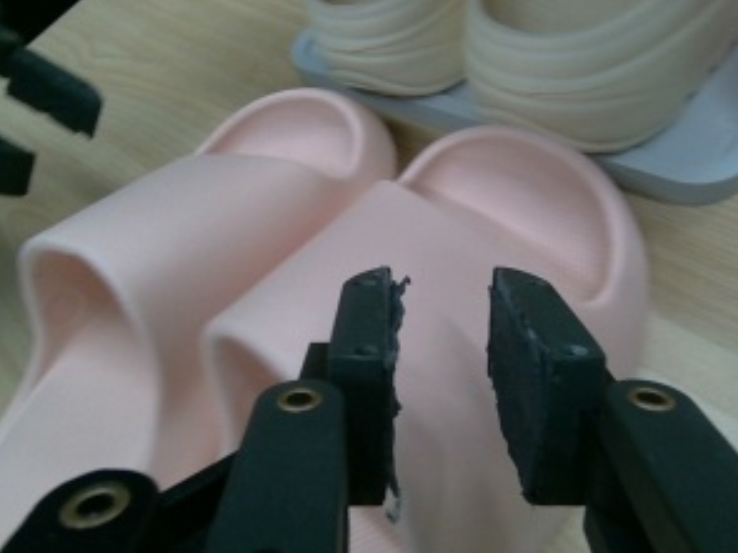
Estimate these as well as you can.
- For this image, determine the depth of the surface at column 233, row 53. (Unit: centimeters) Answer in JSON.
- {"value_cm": 35.4}
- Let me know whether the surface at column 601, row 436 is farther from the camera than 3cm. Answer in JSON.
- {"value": true}
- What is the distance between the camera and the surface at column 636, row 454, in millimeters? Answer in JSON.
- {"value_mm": 60}
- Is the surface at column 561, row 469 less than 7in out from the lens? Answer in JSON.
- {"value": true}
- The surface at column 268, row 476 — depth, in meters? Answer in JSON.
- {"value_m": 0.058}
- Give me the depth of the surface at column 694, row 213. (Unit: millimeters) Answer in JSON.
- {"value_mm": 194}
